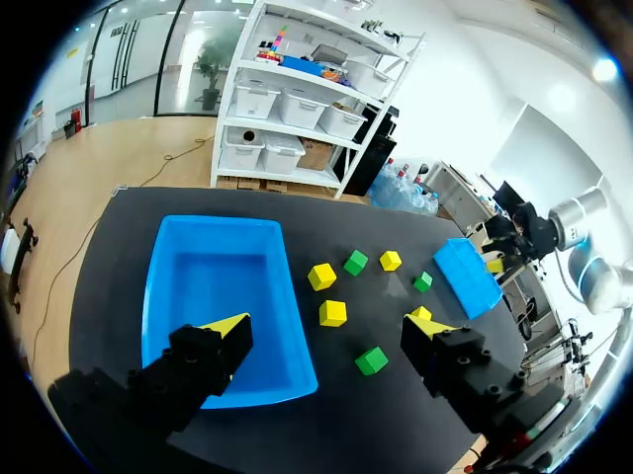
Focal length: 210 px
Q1. Is the yellow cube near (x=332, y=313) small enough across to fit a 3 inches opening?
A1. Yes.

Q2. Pick the nearer of the blue bin near (x=473, y=283) and the green cube near (x=372, y=360).
A2. The green cube.

